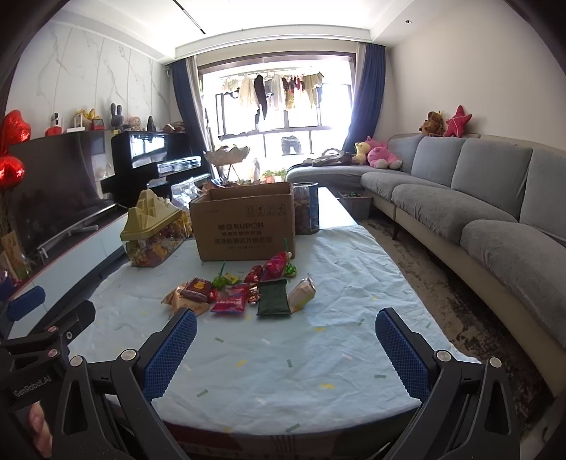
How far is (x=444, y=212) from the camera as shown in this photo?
790 mm

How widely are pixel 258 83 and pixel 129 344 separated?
3728 mm

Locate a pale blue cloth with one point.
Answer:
(336, 283)

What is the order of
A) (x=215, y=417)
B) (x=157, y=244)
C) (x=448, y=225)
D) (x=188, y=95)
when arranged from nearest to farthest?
1. (x=215, y=417)
2. (x=157, y=244)
3. (x=448, y=225)
4. (x=188, y=95)

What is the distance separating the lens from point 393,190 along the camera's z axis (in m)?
1.31

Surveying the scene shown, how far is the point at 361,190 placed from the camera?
2008 mm

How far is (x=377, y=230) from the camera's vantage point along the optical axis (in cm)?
164.0

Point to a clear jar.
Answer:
[306,209]

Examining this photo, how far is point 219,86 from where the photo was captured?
295.6 centimetres

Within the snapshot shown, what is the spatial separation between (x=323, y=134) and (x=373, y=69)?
1.91 metres

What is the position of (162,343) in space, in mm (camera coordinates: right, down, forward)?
(-50, 40, 72)

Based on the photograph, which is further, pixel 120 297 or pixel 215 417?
pixel 120 297

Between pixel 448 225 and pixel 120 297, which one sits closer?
pixel 120 297

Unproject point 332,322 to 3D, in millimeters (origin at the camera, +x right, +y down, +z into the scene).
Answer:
(68, 116, 301)

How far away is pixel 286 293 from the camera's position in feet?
1.24

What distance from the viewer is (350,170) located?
6.589ft

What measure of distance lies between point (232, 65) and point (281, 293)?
3410mm

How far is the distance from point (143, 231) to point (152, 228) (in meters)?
0.03

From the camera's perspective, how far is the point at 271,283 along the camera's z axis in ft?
1.28
